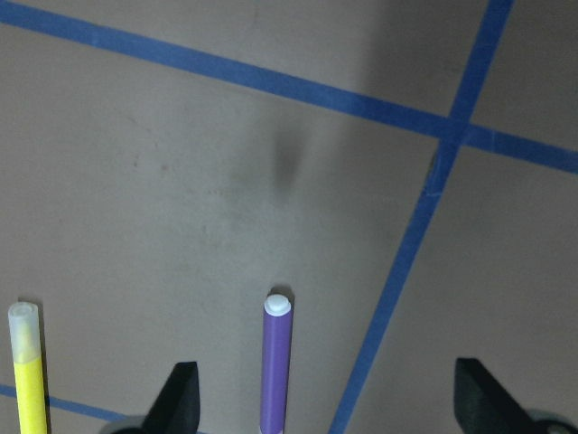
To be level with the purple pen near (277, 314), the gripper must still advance 0.066m.
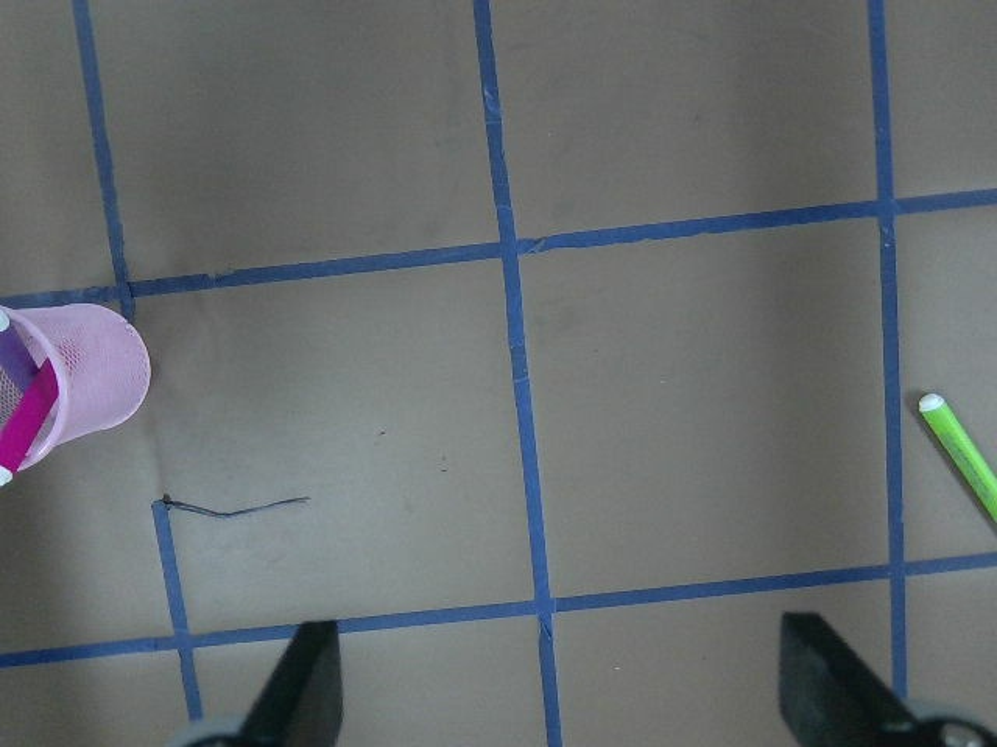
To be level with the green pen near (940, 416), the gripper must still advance 0.299m.
